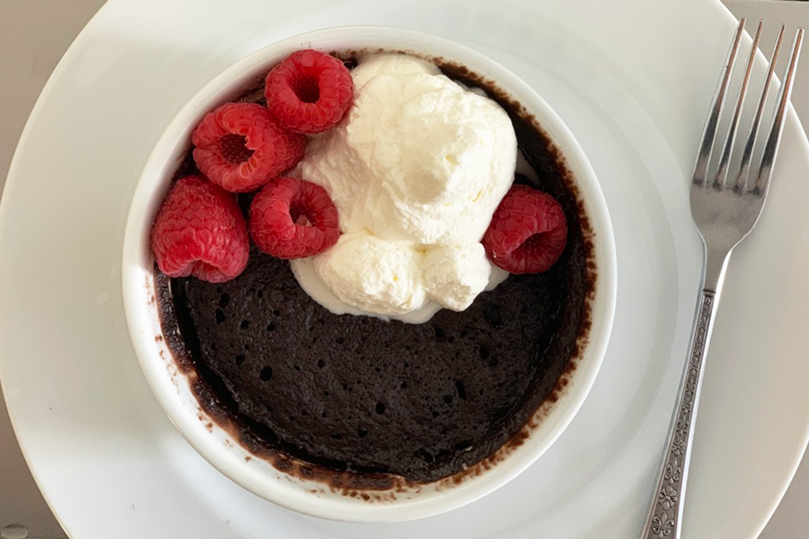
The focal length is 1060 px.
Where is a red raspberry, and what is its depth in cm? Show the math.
Position in the image: (244, 146)
Endpoints: (191, 141), (303, 150)
Size in the image = √((303 − 191)² + (150 − 141)²) = 112 px
Real size ≈ 2.1 cm
Distance = focal length × real size / size in the image = 1060 × 2.1 / 112 = 19.9 cm
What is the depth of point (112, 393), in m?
0.224
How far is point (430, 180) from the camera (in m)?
0.193
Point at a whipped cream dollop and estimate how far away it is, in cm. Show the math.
Position in the image: (408, 191)
Endpoints: (387, 315), (430, 63)
Size in the image = √((430 − 387)² + (315 − 63)²) = 256 px
Real size ≈ 4.9 cm
Distance = focal length × real size / size in the image = 1060 × 4.9 / 256 = 20.3 cm
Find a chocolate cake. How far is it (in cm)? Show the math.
Position in the image: (381, 360)
Endpoints: (194, 389), (586, 315)
Size in the image = √((586 − 194)² + (389 − 315)²) = 399 px
Real size ≈ 8.5 cm
Distance = focal length × real size / size in the image = 1060 × 8.5 / 399 = 22.6 cm
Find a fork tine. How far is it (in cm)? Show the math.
Position in the image: (778, 118)
Endpoints: (759, 193), (801, 28)
Size in the image = √((801 − 759)² + (193 − 28)²) = 170 px
Real size ≈ 3.5 cm
Distance = focal length × real size / size in the image = 1060 × 3.5 / 170 = 21.8 cm
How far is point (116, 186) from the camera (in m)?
0.222
